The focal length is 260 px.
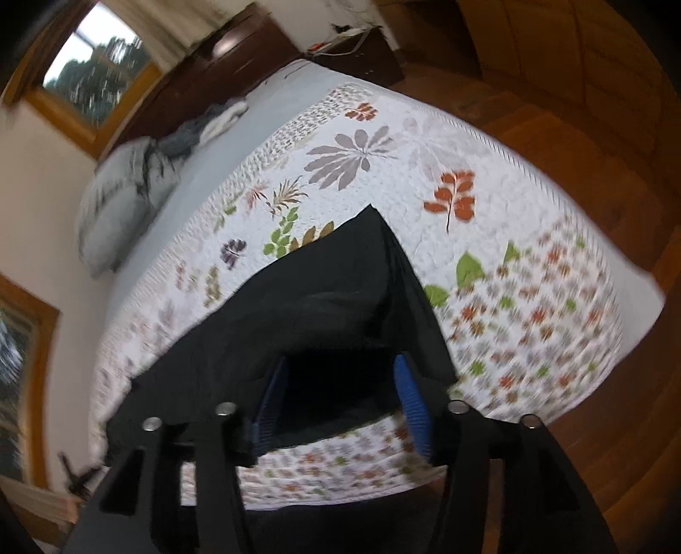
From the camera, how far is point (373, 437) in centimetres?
21.0

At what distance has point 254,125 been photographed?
32.72 inches

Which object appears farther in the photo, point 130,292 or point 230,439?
point 130,292

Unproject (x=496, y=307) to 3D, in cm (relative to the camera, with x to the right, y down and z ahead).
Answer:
(13.1, 1.5, 19.1)

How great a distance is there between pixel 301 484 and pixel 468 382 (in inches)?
7.93

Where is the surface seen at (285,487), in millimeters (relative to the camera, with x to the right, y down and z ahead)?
(-61, 223, 230)

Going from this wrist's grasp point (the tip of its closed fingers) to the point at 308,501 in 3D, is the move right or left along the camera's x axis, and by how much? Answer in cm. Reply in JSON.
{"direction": "left", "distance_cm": 3.5}

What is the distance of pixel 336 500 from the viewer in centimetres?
20.9

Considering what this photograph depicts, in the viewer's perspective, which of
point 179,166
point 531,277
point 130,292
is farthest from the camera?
point 179,166

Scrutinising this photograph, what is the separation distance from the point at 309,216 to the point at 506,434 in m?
0.358

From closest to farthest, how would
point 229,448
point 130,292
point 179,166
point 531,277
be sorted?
point 229,448 < point 531,277 < point 130,292 < point 179,166

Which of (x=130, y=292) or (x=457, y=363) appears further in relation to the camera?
(x=130, y=292)

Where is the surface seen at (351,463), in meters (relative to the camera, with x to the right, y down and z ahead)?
(0.011, 0.166, 0.211)

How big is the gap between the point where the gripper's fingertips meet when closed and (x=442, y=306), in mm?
127

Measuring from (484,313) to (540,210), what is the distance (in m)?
0.128

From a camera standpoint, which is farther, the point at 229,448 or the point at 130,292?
the point at 130,292

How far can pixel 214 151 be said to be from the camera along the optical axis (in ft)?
3.202

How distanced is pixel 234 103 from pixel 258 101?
24.6 centimetres

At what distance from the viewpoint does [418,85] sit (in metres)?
1.300

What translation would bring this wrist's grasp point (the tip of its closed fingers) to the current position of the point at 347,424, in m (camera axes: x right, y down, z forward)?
(0.006, 0.089, 0.093)

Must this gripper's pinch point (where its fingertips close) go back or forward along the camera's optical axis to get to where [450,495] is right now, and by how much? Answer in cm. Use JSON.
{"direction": "back", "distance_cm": 8.6}

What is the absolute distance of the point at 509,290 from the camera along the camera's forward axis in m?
0.190

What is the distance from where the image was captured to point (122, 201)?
0.936m

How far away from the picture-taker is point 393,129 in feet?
1.195

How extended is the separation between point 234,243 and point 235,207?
0.432 feet

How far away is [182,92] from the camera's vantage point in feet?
3.967

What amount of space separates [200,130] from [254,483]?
1.620 metres
